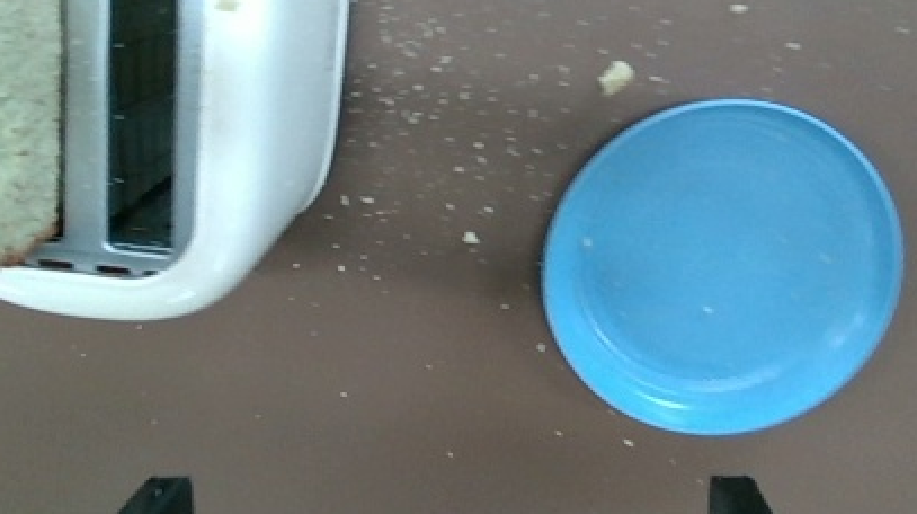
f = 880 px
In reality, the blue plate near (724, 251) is 19.8 cm wide.
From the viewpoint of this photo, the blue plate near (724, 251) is 49.8 cm away.
